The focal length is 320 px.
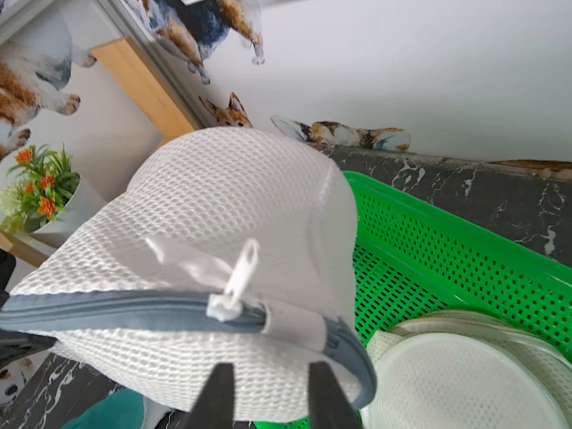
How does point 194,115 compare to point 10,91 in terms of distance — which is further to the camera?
point 194,115

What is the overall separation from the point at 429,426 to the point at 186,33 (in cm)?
67.5

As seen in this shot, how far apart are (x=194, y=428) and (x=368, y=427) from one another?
32.1cm

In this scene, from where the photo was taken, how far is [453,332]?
34.2 cm

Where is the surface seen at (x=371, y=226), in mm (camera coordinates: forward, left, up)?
(450, -115, -14)

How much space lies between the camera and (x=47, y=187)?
51.7 centimetres

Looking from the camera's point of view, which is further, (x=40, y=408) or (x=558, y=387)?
(x=40, y=408)

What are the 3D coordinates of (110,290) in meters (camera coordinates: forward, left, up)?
(0.107, 0.059, -0.023)

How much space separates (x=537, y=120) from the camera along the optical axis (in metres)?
0.409

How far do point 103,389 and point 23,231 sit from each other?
0.286 meters

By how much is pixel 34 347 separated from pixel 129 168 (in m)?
0.672

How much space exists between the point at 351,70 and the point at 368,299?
12.26 inches

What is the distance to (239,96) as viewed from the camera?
690 mm

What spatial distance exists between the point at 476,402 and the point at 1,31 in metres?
0.819

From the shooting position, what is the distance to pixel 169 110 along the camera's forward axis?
660mm

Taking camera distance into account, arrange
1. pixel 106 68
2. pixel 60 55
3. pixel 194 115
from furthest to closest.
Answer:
pixel 194 115
pixel 106 68
pixel 60 55

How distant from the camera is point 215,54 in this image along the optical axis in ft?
2.018

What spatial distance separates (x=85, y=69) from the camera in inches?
25.05

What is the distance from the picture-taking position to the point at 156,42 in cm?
68.4

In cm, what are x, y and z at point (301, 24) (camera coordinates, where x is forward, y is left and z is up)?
(46.4, -2.2, 26.2)

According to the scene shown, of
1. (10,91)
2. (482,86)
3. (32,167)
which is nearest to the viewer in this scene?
(482,86)

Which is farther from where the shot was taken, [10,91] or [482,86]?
[10,91]

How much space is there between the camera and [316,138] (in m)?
0.664
